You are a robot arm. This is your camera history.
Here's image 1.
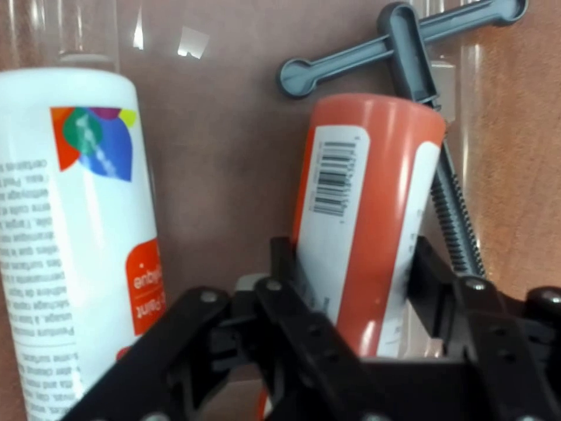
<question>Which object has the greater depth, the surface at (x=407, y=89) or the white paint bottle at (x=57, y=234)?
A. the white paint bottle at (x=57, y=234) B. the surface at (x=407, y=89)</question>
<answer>B</answer>
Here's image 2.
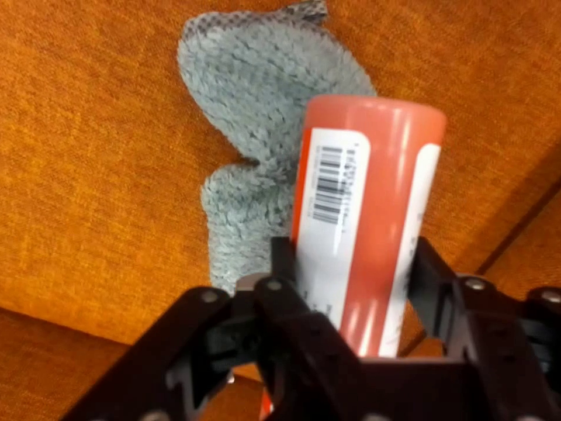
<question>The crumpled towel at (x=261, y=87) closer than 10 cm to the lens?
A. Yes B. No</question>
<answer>B</answer>
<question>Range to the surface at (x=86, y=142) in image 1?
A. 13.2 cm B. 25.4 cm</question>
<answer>A</answer>
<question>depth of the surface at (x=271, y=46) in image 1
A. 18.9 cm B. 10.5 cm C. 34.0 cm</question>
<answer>A</answer>
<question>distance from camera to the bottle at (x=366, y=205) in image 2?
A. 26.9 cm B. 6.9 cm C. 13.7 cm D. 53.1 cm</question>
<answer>C</answer>
